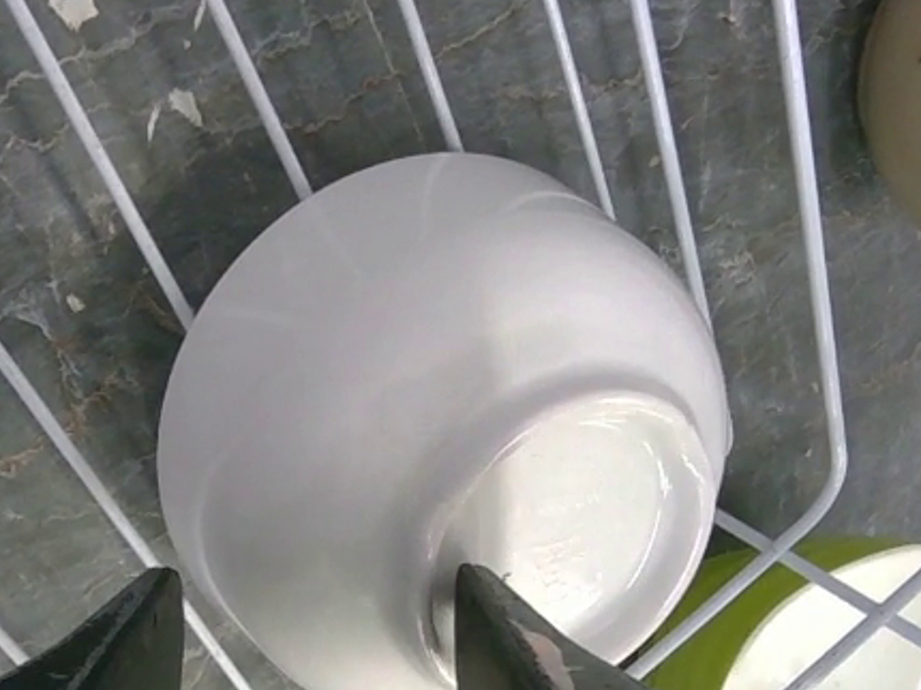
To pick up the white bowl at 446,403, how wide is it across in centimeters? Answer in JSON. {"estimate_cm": 9.8}
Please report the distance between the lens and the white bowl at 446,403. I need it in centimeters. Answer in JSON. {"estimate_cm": 13.5}
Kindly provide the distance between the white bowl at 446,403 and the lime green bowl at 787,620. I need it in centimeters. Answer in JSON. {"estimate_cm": 15.7}
